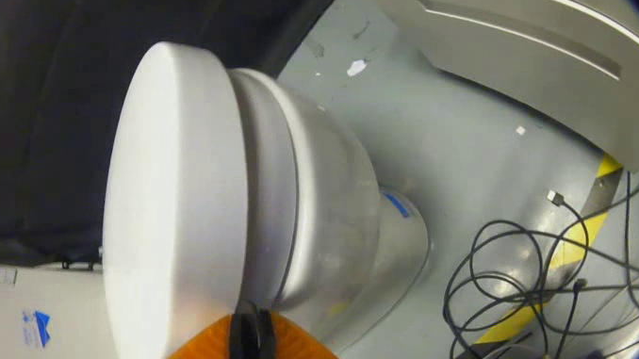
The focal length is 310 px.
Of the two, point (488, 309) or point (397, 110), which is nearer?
point (488, 309)

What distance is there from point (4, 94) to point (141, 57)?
0.440 m

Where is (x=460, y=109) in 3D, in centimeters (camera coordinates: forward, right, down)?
(53.8, 27.6, -15.3)

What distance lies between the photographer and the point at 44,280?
0.365 meters

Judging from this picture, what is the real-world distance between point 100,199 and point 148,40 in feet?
2.274

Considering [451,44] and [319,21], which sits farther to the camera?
[319,21]

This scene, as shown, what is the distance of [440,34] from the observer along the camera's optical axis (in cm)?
34.8

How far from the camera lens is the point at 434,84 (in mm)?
580

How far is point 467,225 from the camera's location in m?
0.488

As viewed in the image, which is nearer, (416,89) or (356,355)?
(356,355)

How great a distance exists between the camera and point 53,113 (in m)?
0.630

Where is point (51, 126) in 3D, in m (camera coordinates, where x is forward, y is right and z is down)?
(0.648, -0.775, -0.203)

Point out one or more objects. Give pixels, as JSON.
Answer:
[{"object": "closed toilet lid", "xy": [175, 209]}]

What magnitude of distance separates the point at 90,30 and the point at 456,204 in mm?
973

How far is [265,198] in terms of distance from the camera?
0.141 m

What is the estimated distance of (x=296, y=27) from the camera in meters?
0.918

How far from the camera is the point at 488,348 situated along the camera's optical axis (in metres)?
0.384

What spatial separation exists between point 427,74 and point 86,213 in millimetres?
1231
